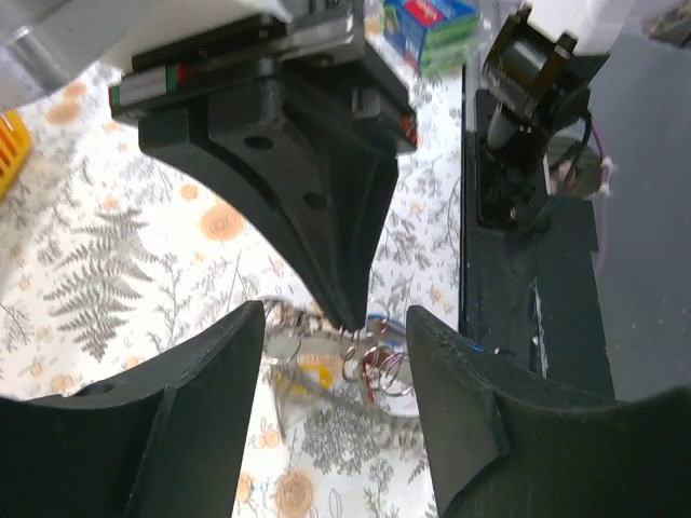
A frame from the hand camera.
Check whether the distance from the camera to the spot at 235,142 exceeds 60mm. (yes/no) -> yes
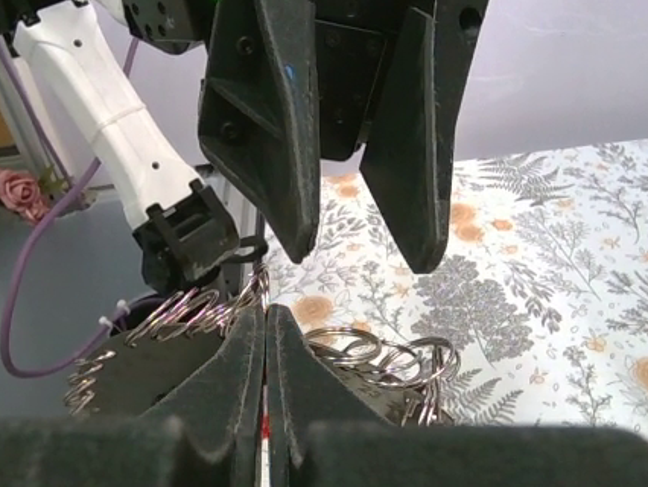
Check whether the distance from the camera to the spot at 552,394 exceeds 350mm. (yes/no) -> yes
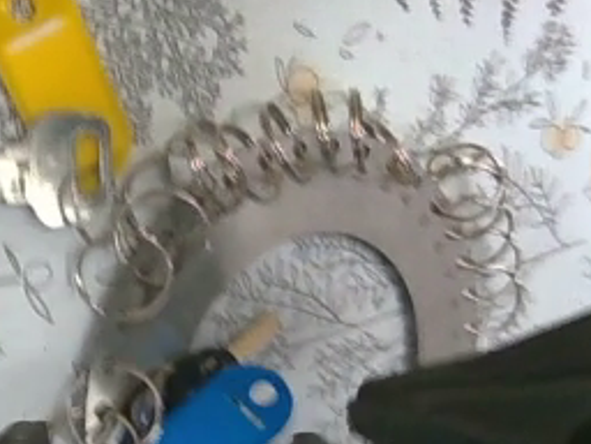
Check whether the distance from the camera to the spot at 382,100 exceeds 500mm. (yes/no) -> no
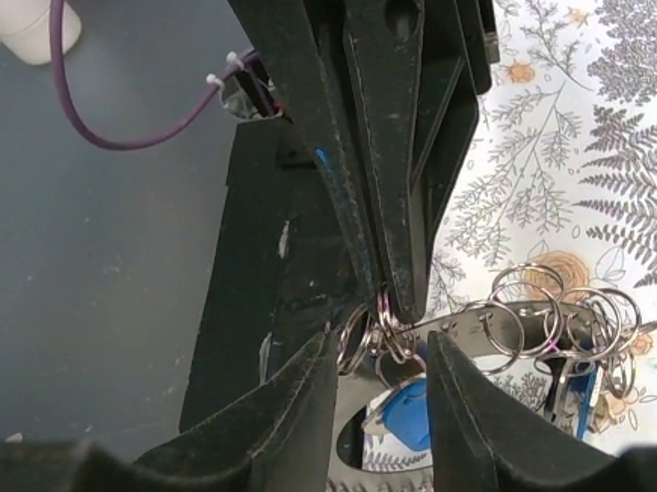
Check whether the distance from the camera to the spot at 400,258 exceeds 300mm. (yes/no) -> no
